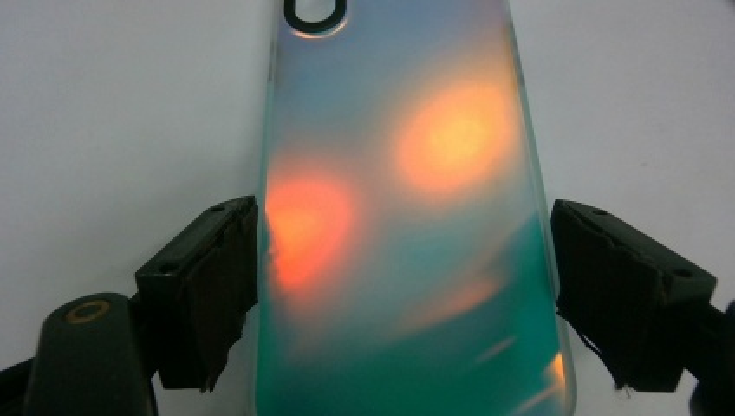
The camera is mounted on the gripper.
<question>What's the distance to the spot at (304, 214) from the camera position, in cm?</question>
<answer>That's 9.6 cm.</answer>
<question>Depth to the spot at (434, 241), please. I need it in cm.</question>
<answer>It's about 9.4 cm away.</answer>
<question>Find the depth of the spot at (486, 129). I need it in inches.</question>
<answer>Close to 3.9 in.</answer>
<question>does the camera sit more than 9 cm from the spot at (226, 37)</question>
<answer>Yes</answer>
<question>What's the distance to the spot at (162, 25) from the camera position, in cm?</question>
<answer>I'd say 12.8 cm.</answer>
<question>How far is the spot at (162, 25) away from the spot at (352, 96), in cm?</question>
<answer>approx 7.9 cm</answer>
